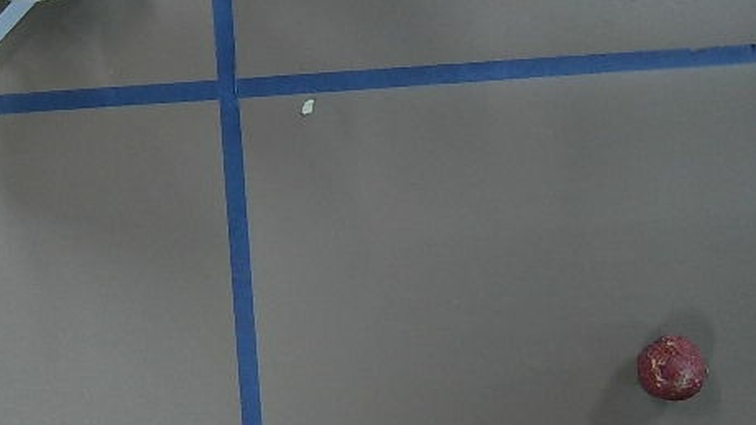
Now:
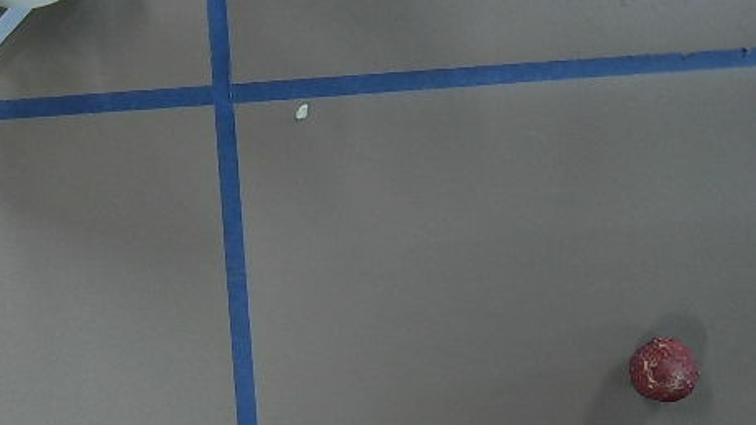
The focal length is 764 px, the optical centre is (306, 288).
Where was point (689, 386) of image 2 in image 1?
[697, 385]
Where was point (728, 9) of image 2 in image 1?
[739, 4]
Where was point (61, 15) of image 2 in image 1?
[65, 8]
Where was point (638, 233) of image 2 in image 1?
[646, 231]
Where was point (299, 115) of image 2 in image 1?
[305, 110]
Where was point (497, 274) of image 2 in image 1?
[504, 272]
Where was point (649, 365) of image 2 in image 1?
[658, 363]
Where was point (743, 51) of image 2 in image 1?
[753, 47]
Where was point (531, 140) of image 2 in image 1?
[539, 136]
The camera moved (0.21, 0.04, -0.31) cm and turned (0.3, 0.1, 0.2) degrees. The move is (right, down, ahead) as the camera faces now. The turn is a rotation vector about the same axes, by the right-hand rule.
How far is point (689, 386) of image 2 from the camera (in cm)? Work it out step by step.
Match in image 1: (697, 385)
Lens distortion: small
Without the rotation = (697, 385) rotated by (-0.3, -0.1, -0.2) degrees = (696, 388)
Shift in x = 696 - 689 = 7 px, too small to triangulate
Estimated depth ~ 35.7 cm
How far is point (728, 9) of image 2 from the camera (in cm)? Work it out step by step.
Match in image 1: (739, 4)
Lens distortion: small
Without the rotation = (739, 4) rotated by (-0.3, -0.1, -0.2) degrees = (735, 7)
Shift in x = 735 - 728 = 7 px, too small to triangulate
Estimated depth ~ 38.6 cm
